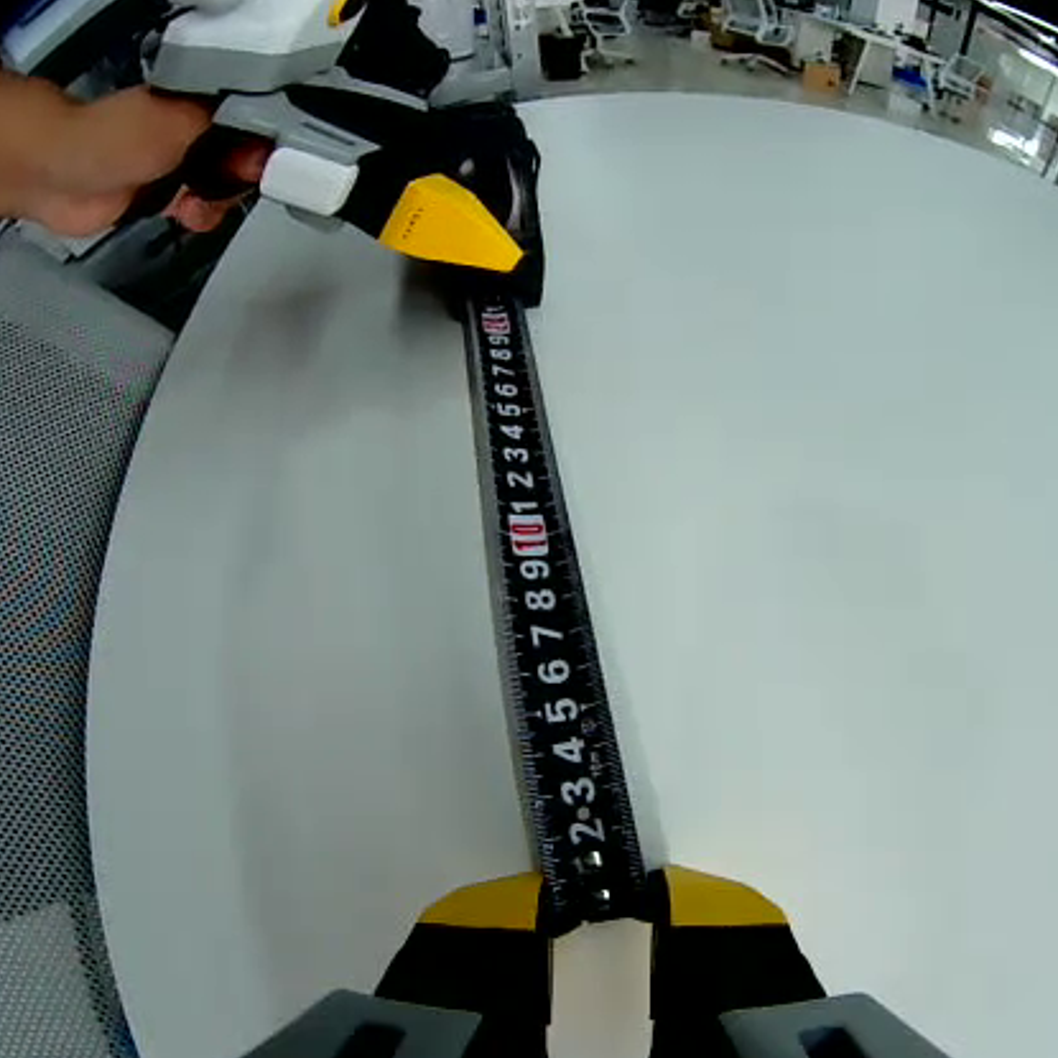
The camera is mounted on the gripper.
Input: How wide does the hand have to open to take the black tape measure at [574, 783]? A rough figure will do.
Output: 0.02m.
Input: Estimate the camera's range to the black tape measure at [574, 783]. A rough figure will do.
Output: 0.11m.
